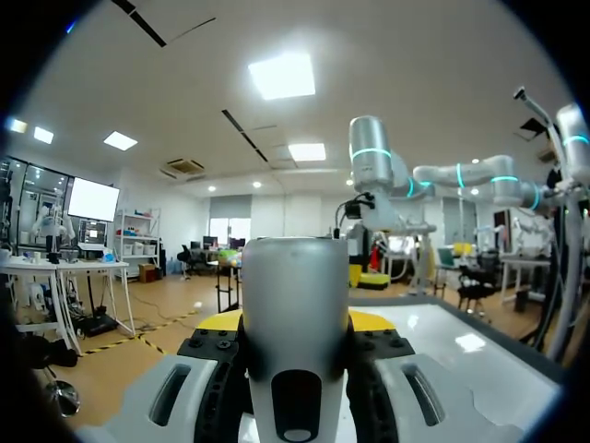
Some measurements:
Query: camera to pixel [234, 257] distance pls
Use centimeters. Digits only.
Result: 218.0
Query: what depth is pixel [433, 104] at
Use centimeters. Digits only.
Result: 162.2
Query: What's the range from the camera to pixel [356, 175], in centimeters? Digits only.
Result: 41.3
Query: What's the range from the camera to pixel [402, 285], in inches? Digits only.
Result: 151.8
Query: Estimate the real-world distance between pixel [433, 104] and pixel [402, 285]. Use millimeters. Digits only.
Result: 3667
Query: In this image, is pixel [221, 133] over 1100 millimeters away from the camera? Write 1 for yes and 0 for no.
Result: 1
